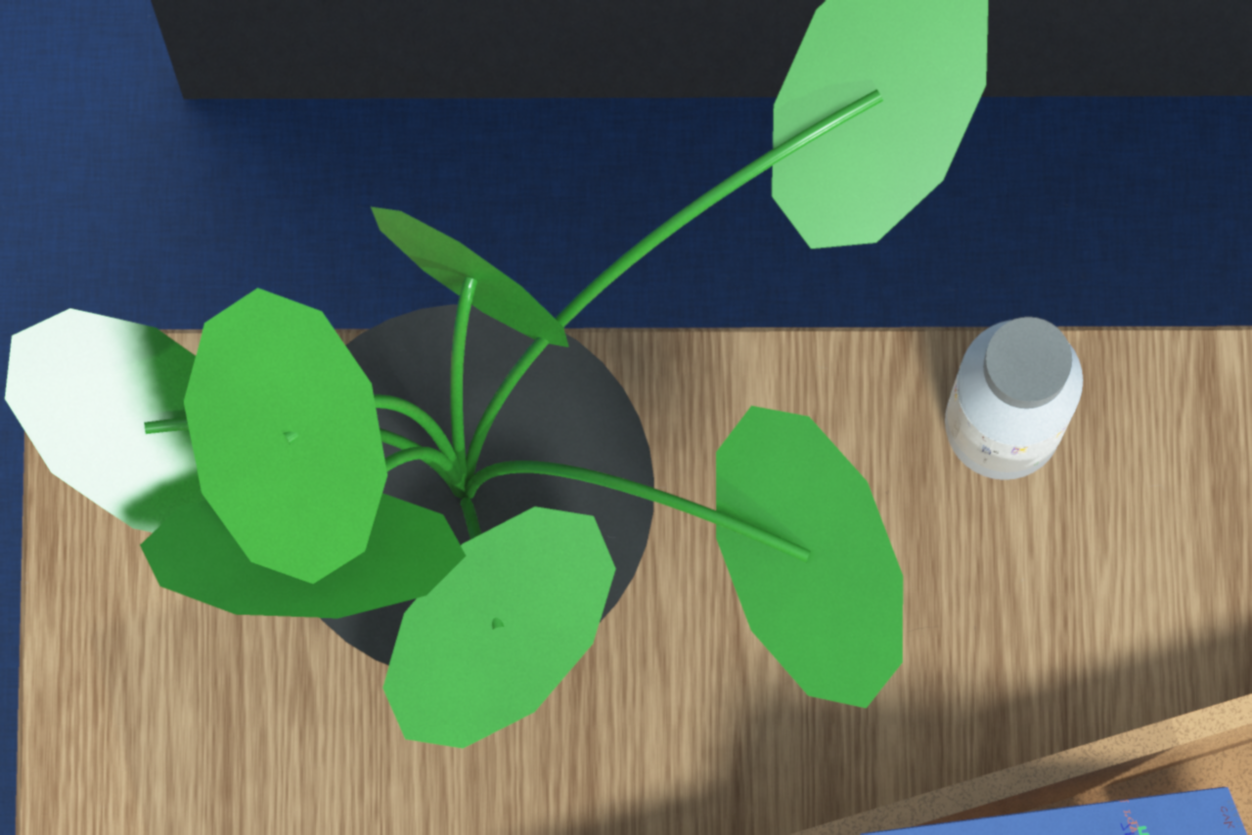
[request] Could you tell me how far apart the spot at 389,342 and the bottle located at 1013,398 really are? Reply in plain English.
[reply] Going straight from the spot at 389,342 to the bottle located at 1013,398 covers 0.7 ft.
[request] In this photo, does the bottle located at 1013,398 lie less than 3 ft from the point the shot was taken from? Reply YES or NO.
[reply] NO
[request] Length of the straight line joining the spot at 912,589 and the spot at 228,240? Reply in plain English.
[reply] Taking depth into account, the spot at 912,589 and the spot at 228,240 are 2.7 ft apart.
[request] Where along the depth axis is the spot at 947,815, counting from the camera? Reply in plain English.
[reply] The depth of the spot at 947,815 is 5.3 ft.
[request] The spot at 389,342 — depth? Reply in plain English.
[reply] The picture puts the spot at 389,342 at a depth of 5.3 ft.
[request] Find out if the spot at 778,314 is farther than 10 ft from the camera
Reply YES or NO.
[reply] NO
